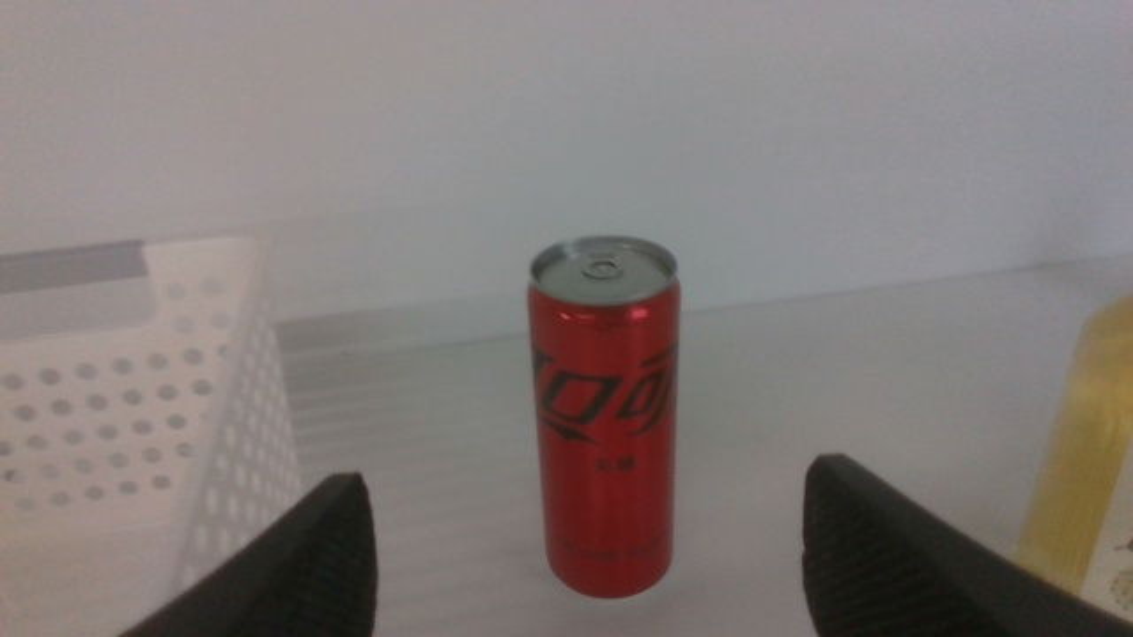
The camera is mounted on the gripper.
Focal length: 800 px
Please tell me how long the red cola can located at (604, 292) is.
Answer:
Roughly 159 mm at its longest.
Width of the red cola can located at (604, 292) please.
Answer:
About 54 mm, judging by the image.
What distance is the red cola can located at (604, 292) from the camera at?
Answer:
About 279 mm from the camera.
